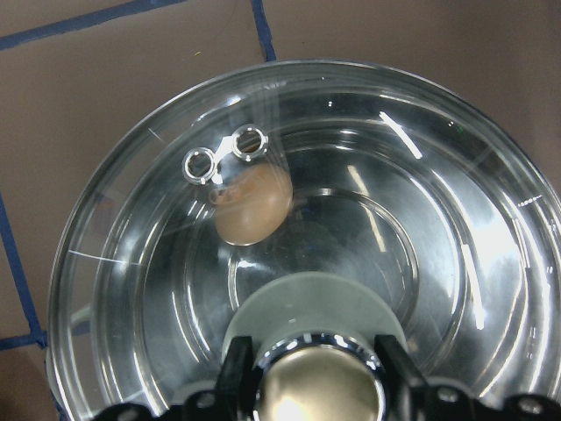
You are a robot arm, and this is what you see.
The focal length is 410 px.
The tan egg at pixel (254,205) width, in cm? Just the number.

6

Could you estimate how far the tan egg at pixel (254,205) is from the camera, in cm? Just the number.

25

